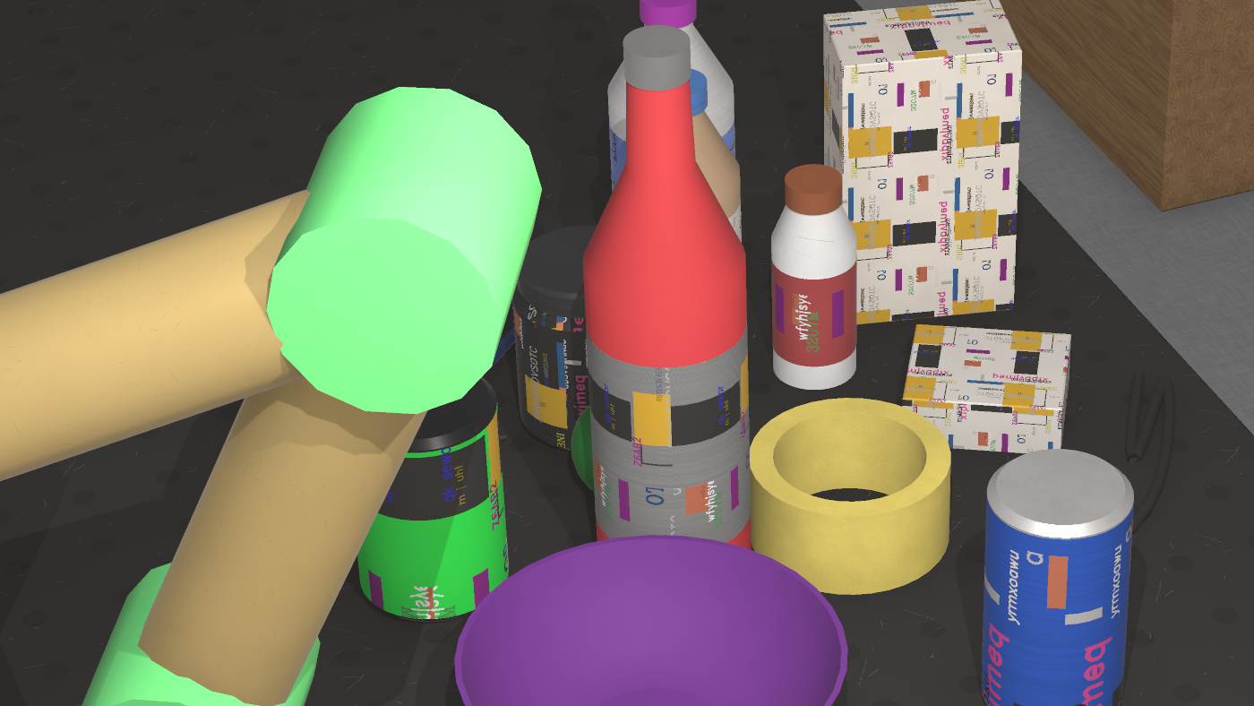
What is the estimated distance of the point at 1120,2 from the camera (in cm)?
307.8

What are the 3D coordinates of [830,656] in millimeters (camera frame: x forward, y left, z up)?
(1563, -94, -139)

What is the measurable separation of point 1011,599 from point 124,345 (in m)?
0.506

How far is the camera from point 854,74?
1778 mm

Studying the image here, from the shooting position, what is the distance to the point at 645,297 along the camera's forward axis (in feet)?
5.101

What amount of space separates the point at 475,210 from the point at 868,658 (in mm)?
512

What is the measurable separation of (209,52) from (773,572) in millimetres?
703

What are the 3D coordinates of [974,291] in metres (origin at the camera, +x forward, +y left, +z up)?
(1.864, -0.191, 0.034)

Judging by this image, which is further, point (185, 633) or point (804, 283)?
point (804, 283)

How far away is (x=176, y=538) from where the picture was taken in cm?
172.9

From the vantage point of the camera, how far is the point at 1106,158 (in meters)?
3.184

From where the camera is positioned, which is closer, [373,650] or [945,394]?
[373,650]

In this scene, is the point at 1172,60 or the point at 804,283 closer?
the point at 804,283

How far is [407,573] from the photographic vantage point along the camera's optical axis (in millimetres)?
1645

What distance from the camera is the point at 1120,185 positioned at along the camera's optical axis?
314.4 cm

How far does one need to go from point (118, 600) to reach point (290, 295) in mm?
540

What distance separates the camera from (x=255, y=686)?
1313 mm
